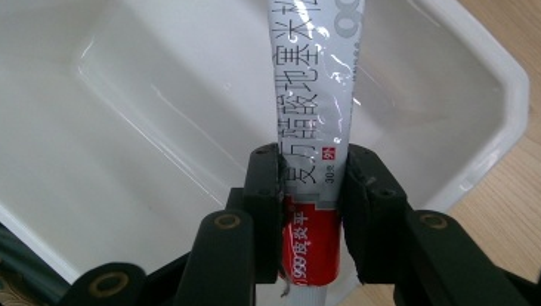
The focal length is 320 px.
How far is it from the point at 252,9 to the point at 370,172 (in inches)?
7.28

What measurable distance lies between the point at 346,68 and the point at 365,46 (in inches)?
6.04

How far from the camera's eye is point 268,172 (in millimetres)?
87

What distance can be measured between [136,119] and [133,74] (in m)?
0.034

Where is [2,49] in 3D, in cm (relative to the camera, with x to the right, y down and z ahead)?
(-17.2, -6.7, 21.3)

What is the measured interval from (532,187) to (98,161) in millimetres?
303

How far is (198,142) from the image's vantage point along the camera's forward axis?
0.833ft

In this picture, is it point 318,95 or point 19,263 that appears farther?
point 19,263

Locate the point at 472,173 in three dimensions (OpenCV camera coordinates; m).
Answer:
(0.070, 0.007, 0.107)

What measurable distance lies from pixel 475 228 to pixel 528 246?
1.58 inches

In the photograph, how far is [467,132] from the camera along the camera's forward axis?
0.123 metres

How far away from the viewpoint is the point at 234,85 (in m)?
0.242

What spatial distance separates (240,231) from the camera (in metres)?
0.068

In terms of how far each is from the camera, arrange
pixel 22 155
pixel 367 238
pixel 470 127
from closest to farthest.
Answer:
1. pixel 367 238
2. pixel 470 127
3. pixel 22 155

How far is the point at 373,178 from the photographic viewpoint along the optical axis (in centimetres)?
8.3

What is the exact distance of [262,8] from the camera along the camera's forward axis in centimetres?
23.0

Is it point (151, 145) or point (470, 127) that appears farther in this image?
point (151, 145)

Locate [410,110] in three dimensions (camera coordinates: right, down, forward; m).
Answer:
(0.098, -0.030, 0.221)

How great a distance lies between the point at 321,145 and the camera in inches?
3.51

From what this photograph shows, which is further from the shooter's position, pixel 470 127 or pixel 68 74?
pixel 68 74

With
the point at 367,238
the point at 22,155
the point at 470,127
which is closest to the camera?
the point at 367,238

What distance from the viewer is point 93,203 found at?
7.51 inches

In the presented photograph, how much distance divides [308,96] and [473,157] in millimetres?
67
